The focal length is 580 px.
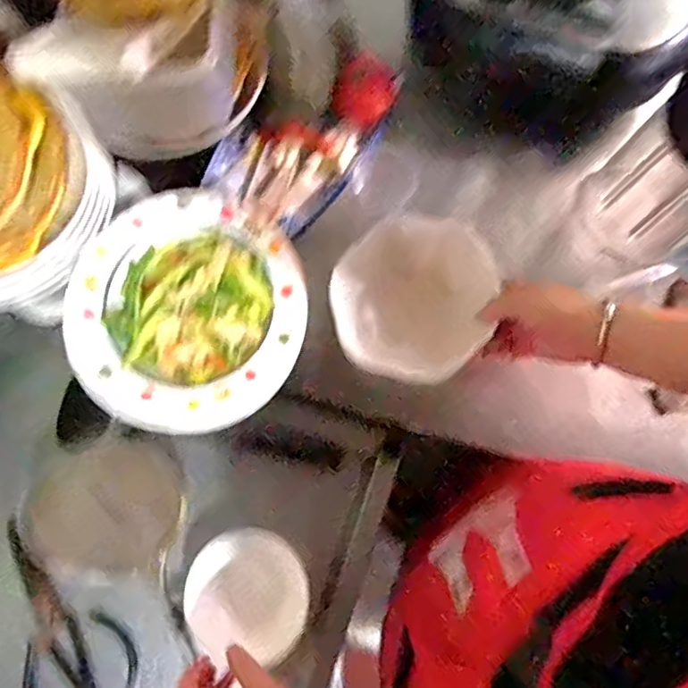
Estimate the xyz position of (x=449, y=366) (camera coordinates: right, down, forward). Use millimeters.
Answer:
(104, 22, 570)

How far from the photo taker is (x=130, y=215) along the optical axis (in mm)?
542

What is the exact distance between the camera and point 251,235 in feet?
1.79

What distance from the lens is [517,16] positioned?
1.998 feet

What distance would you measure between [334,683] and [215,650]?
0.376 ft

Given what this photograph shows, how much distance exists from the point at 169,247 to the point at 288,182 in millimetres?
180

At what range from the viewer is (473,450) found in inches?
24.13

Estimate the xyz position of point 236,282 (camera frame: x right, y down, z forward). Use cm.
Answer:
(-9.9, -5.6, 52.9)

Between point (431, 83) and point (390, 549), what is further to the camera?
point (431, 83)

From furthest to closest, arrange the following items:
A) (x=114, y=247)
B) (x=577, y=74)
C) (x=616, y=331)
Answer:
(x=577, y=74)
(x=114, y=247)
(x=616, y=331)

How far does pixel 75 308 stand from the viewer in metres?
0.53

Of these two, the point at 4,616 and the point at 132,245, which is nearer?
the point at 132,245

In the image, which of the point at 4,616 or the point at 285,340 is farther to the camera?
the point at 4,616

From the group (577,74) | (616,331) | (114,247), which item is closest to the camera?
(616,331)

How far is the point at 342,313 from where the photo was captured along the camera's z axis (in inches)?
22.96

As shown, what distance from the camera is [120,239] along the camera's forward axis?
1.783 feet

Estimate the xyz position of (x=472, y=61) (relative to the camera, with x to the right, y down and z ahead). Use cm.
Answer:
(14.6, -32.1, 65.6)

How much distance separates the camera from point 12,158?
0.49 meters

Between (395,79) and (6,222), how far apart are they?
44.4 cm

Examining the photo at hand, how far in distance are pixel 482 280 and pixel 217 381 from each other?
0.28m

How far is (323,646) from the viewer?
0.55 m

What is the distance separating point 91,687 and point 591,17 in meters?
0.85

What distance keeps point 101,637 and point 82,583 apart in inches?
2.31
